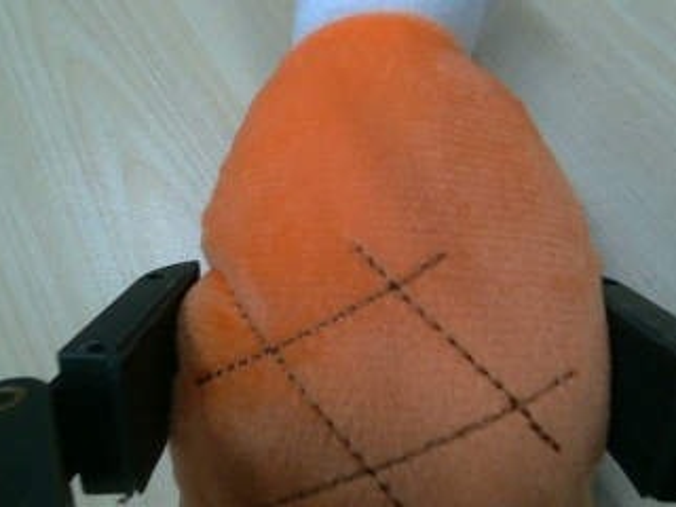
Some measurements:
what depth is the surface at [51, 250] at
~13.3 cm

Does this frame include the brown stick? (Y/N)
N

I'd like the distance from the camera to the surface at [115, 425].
~6.3 cm

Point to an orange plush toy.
[387, 212]

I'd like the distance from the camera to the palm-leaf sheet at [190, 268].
I don't see the palm-leaf sheet anywhere in the frame.

